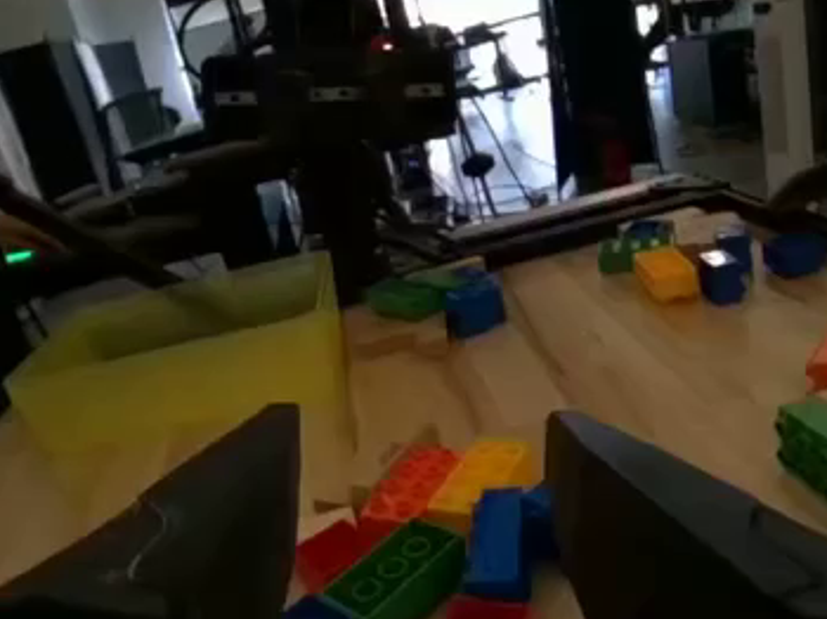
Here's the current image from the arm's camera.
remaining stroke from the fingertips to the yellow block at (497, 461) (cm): 25.4
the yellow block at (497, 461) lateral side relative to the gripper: right
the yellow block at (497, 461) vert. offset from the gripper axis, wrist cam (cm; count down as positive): 16.3
